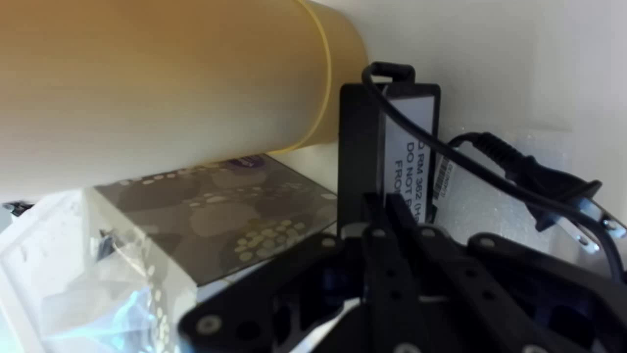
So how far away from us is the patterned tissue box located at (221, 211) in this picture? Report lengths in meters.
around 0.204 meters
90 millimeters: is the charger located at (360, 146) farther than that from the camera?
yes
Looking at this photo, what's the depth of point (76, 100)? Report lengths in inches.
around 4.0 inches
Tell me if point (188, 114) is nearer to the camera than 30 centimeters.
yes
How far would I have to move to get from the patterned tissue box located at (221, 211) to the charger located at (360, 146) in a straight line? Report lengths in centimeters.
around 9.2 centimeters
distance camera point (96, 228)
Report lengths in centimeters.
around 20.2 centimeters
